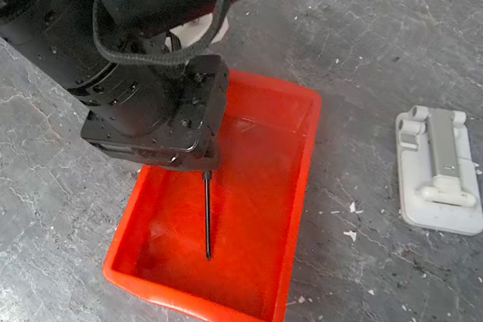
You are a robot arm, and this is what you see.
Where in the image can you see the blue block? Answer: I can't tell, because I don't see any blue block.
At which pixel can you see the bin, and how far away, in m? Answer: column 196, row 307, 0.257 m
Find the grey-white plastic block. Give the pixel, then the depth in m. Answer: column 438, row 169, 0.327 m
How far off is the thin shaft from whoever took this picture (m)? Answer: I'd say 0.325 m.
